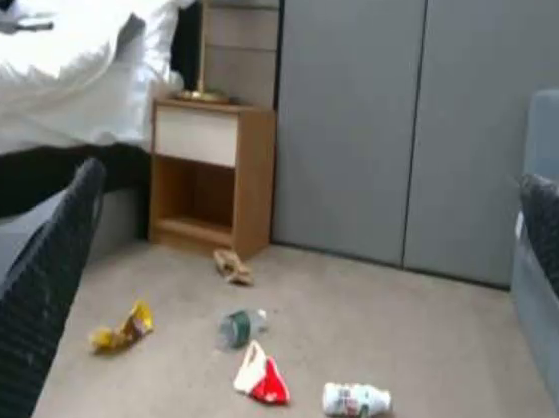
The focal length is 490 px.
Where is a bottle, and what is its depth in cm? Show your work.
Position in the image: (345, 400)
Endpoints: (322, 399), (391, 401)
Apparent span = sqrt((391 - 322)^2 + (401 - 399)^2) = 69 px
True span: about 14.4 cm
Distance from the camera = focal length * true span / apparent span = 490 * 14.4 / 69 = 102.3 cm
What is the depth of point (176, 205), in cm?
207.4
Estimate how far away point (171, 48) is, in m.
2.088
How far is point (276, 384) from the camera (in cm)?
102.8
